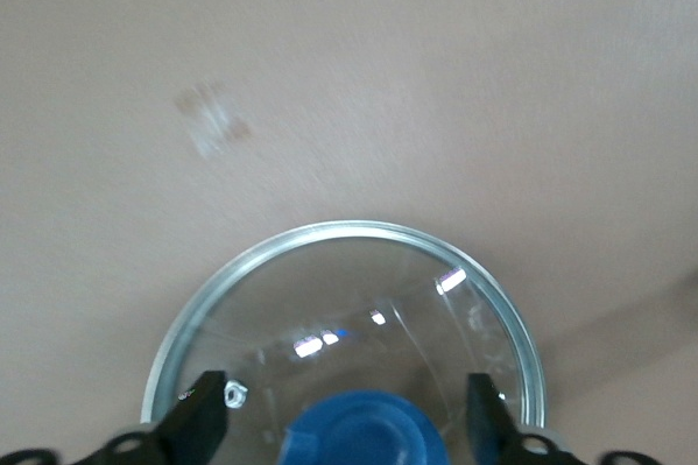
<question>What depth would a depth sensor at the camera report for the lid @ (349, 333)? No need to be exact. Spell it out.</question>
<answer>Eight inches.</answer>
